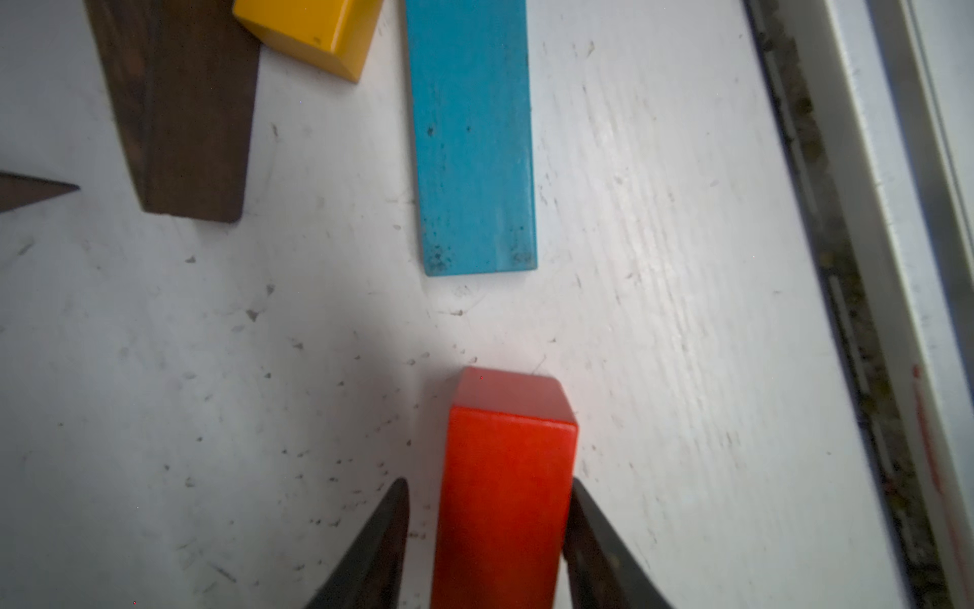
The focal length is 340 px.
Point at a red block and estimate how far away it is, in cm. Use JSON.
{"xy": [512, 436], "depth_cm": 7.6}
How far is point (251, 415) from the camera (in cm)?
11.3
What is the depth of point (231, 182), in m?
0.100
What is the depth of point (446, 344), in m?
0.105
